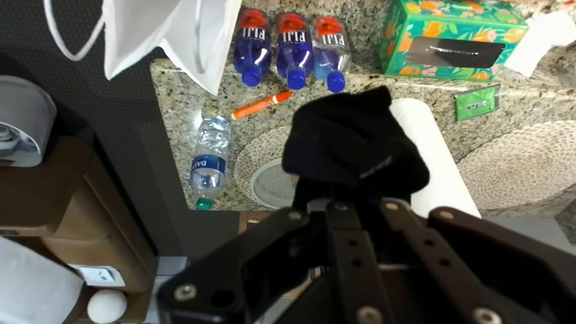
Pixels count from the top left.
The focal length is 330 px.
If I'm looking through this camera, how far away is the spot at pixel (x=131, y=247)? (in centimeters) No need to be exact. 228
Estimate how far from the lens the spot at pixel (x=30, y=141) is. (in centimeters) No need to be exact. 153
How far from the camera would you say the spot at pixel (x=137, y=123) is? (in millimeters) 1773
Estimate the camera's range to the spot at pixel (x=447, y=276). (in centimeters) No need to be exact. 8
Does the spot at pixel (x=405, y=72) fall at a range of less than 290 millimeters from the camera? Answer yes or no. no
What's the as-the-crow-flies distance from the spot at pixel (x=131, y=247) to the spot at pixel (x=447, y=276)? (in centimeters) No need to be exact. 253
